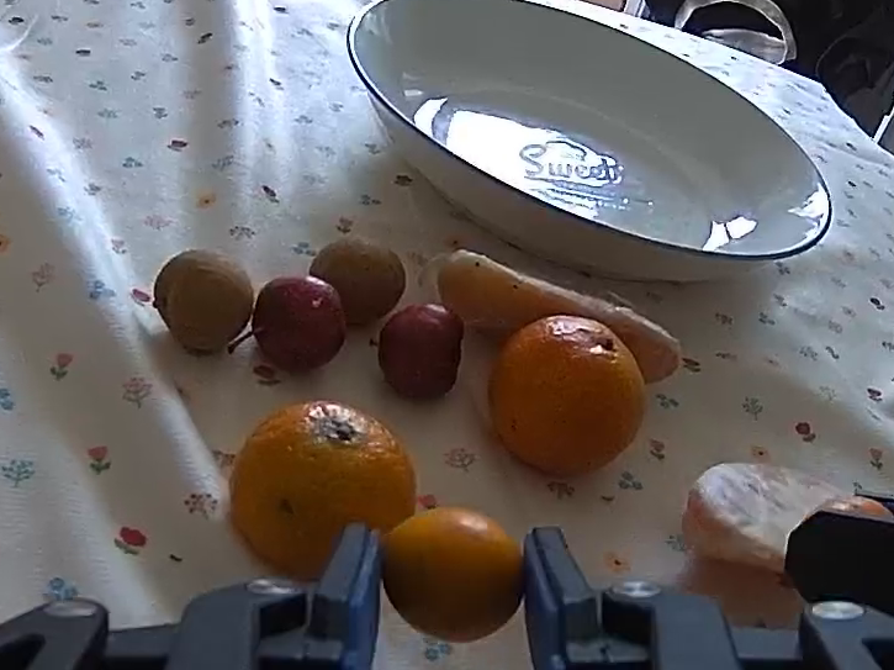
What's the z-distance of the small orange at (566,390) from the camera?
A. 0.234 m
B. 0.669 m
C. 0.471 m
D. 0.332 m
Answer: A
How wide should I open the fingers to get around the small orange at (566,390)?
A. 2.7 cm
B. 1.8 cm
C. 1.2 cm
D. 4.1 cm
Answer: D
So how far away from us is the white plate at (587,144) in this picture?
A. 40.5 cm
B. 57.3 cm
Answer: A
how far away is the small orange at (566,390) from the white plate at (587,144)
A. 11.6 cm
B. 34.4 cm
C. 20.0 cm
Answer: C
